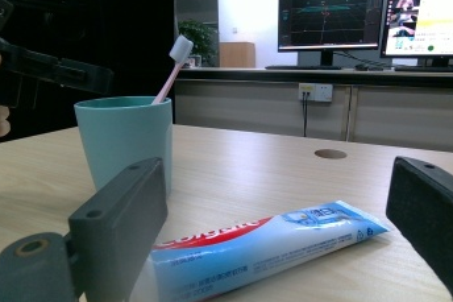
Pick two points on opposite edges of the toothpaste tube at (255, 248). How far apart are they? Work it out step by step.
Actual size ≈ 3.4 cm
Endpoints: (249, 223), (264, 277)
Apparent size = √((264 - 249)² + (277 - 223)²) = 56 px
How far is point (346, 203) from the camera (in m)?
0.29
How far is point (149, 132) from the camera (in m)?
0.25
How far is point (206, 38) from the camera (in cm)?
235.7
